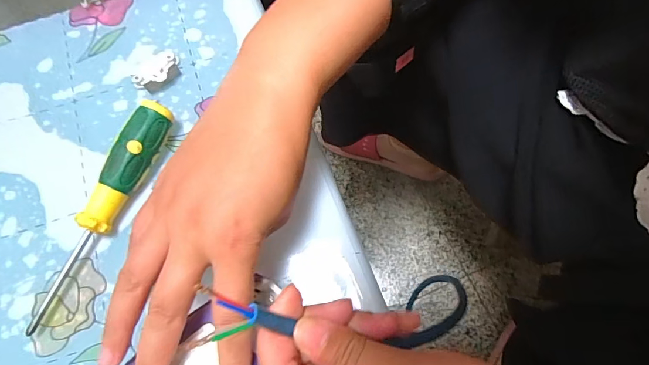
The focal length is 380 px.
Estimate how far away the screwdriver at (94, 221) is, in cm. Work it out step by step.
Edge pixels: (161, 105), (25, 335)
True size parallel to the image plane ≈ 18.4 cm
Size in the image = √((161 - 25)² + (335 - 105)²) = 267 px
Distance = focal length × true size / size in the image = 380 × 18.4 / 267 = 26.2 cm
